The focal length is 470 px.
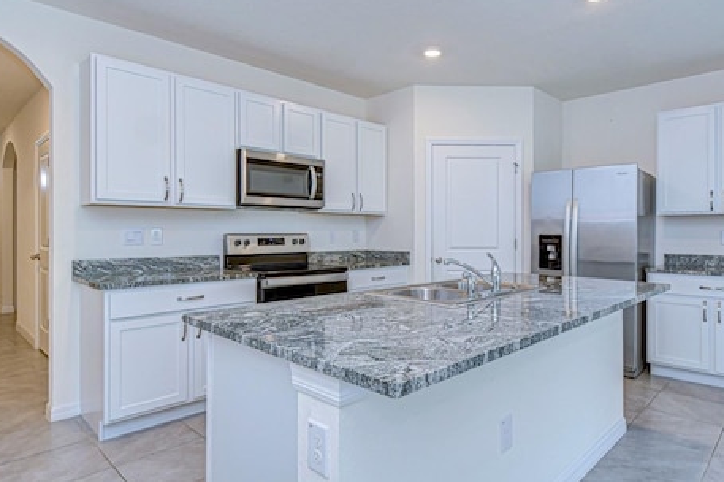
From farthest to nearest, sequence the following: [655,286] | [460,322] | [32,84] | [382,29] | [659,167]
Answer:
1. [32,84]
2. [659,167]
3. [382,29]
4. [655,286]
5. [460,322]

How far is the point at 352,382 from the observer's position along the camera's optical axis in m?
0.98

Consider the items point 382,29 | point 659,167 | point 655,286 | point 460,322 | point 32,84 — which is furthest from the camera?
point 32,84

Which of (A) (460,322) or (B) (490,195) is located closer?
(A) (460,322)

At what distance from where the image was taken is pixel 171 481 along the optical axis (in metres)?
2.32

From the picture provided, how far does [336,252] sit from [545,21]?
2629 millimetres

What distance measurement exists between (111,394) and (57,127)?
162cm

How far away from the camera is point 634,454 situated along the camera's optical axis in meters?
2.34

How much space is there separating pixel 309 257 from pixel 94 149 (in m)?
1.87

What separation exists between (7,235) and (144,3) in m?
5.14

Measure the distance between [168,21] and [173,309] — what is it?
1.80 m

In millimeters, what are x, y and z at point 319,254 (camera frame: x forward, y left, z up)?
(4276, 369, -111)

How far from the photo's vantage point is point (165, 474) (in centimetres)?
238

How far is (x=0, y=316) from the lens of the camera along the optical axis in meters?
6.47

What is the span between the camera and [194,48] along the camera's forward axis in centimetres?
346

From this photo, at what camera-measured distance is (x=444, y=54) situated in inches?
133

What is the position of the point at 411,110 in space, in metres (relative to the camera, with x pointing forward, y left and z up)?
(4.21, -0.46, 1.21)

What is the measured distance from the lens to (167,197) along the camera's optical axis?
3126 millimetres

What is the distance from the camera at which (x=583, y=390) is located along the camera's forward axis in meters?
2.18

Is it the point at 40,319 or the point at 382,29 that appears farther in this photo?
the point at 40,319

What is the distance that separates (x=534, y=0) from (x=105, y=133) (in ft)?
8.58

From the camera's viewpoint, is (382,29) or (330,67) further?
(330,67)

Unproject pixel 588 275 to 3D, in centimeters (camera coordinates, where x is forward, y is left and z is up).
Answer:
(361, -183, -27)
